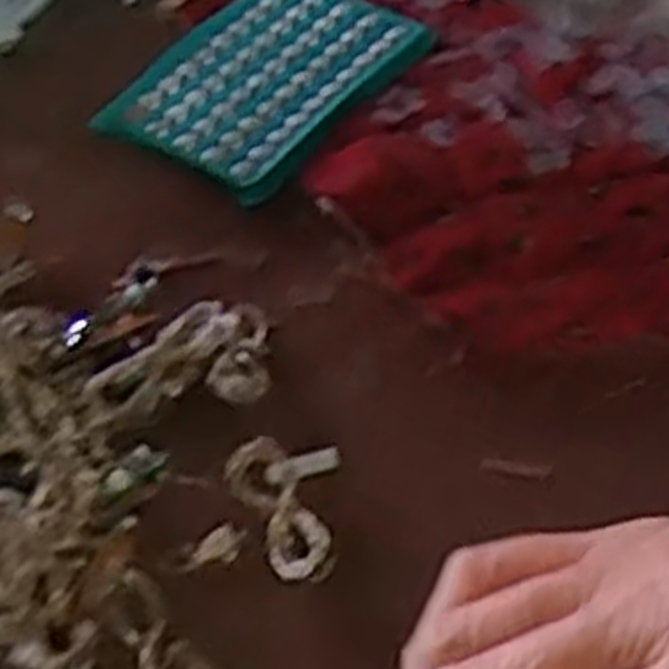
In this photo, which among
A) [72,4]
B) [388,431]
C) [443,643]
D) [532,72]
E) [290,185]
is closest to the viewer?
[443,643]

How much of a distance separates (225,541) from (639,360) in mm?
159

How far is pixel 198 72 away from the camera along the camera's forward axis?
0.551 metres

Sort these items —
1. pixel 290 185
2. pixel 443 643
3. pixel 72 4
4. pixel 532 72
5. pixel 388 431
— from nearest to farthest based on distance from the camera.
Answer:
pixel 443 643 → pixel 388 431 → pixel 290 185 → pixel 532 72 → pixel 72 4

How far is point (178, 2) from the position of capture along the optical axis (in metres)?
0.581

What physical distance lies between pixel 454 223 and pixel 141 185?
0.434ft

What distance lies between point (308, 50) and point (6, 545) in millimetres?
270

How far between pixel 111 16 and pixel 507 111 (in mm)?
202

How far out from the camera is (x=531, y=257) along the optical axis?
0.463 metres

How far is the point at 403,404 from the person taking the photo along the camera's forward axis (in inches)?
17.00

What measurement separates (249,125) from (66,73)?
0.096m

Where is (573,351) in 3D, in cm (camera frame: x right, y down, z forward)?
(8.6, 0.6, 43.9)

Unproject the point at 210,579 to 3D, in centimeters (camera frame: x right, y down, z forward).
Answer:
(-3.7, 7.5, 39.3)

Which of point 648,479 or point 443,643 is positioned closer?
point 443,643

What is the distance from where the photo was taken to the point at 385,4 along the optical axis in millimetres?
577

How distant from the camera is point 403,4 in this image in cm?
57.5

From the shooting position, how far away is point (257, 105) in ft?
1.735

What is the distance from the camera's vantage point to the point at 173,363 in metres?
0.427

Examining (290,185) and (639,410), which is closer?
(639,410)

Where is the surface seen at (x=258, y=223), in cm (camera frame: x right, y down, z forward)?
(-2.9, -4.4, 48.6)

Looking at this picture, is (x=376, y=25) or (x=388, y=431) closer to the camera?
(x=388, y=431)

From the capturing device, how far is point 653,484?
435mm

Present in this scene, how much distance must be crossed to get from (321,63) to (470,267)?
13.6cm
